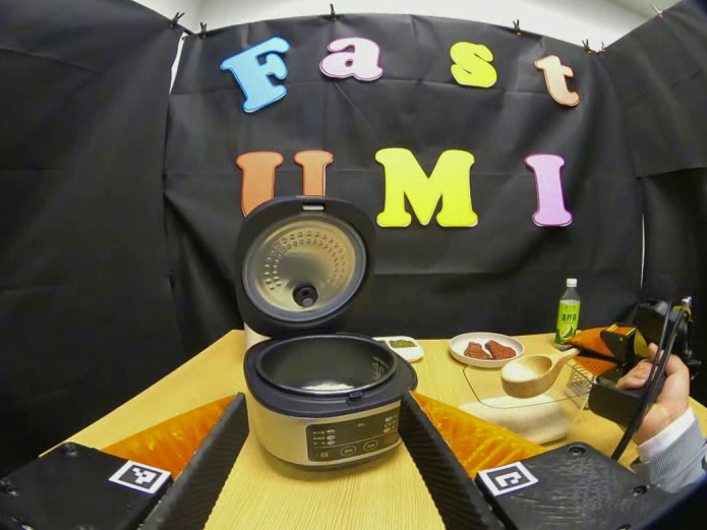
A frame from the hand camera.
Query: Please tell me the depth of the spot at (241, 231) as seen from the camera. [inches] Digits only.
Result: 17.1
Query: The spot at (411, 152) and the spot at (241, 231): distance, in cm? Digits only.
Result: 75.2
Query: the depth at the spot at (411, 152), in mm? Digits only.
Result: 991
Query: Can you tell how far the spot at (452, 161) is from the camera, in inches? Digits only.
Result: 39.2
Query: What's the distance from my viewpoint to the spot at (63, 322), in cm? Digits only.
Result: 61.6
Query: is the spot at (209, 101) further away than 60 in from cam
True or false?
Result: False.
